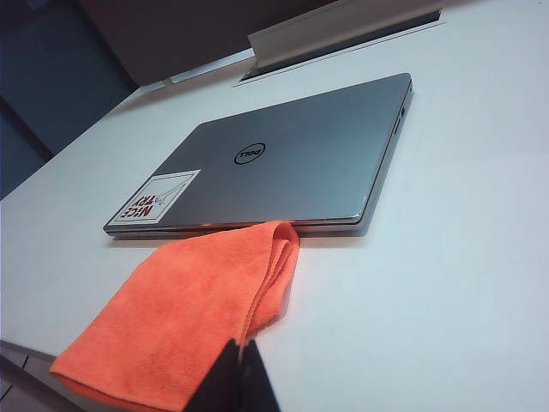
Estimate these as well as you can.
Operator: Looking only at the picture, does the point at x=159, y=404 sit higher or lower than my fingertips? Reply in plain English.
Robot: The point at x=159, y=404 is lower in the picture.
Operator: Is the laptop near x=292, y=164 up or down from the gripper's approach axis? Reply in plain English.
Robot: In the tool frame, pointing straight at the laptop near x=292, y=164 requires the gripper to move down.
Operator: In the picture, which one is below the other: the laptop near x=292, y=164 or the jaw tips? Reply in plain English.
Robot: In the picture, the jaw tips are below the laptop near x=292, y=164.
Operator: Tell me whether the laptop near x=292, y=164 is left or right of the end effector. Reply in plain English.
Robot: With the gripper as reference, the laptop sits to the right.
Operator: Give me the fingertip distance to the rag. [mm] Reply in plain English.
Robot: The Euclidean distance from the gripper fingertips to the rag is 209 millimetres.
